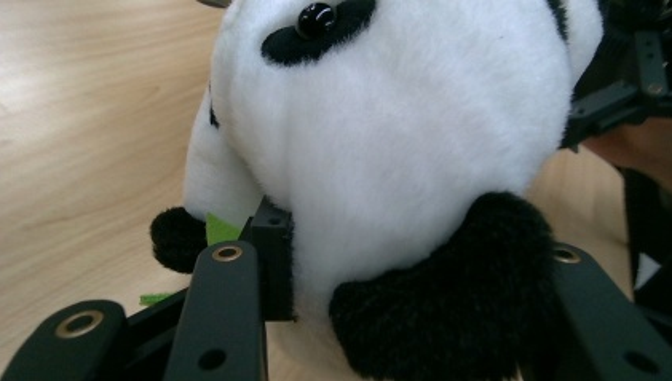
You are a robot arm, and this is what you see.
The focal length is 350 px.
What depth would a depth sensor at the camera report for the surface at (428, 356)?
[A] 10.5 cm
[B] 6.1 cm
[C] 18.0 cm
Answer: B
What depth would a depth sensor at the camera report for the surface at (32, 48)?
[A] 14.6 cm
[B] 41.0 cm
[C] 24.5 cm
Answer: C
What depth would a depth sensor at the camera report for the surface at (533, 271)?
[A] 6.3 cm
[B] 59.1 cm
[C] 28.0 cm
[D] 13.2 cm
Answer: A
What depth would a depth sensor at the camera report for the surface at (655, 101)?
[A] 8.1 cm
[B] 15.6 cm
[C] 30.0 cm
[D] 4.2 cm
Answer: B
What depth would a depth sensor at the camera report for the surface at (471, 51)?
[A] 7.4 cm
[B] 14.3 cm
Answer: A
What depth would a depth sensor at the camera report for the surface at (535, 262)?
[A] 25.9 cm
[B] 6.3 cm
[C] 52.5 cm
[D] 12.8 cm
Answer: B
